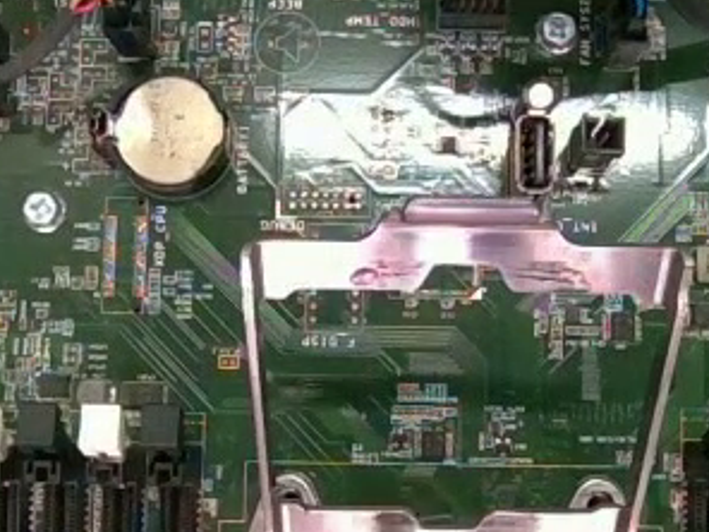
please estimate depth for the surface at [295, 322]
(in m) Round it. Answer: 0.17 meters.
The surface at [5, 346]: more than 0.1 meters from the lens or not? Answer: yes
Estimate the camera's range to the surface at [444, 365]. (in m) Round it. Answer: Around 0.17 meters.
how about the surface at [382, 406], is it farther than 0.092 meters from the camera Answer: yes
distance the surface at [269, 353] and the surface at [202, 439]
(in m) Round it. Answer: It's about 0.02 meters.
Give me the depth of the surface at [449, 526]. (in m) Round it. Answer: Roughly 0.17 meters from the viewpoint.
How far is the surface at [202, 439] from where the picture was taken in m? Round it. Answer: Roughly 0.17 meters from the viewpoint.
